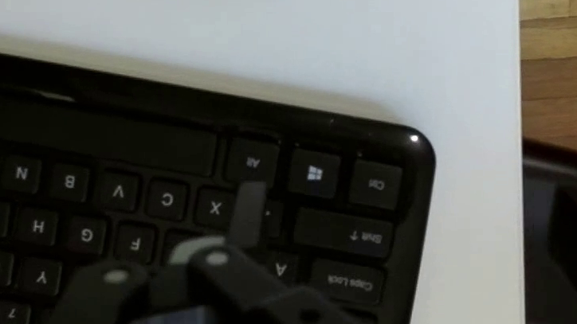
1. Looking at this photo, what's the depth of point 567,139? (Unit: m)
about 0.922 metres
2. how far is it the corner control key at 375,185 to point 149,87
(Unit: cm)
about 9.5 centimetres
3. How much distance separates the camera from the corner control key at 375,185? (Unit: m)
about 0.226 metres
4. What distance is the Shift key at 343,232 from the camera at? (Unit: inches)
about 9.0 inches
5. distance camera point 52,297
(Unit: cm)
about 23.3 centimetres
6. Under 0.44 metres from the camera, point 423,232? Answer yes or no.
yes
